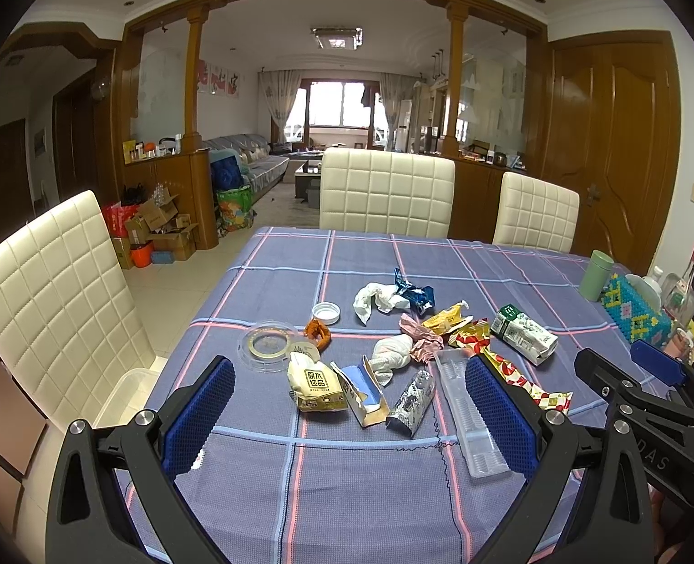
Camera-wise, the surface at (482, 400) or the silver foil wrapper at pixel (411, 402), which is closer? Going with the surface at (482, 400).
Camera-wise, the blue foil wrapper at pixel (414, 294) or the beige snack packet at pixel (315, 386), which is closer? Going with the beige snack packet.
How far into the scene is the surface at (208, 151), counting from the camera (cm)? The surface at (208, 151) sits about 193.1 centimetres away.
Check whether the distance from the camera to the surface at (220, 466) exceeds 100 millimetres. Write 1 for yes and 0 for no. 1
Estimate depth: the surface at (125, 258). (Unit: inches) It's 72.8 inches away.
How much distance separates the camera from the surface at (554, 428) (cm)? Depth: 5.7 centimetres.
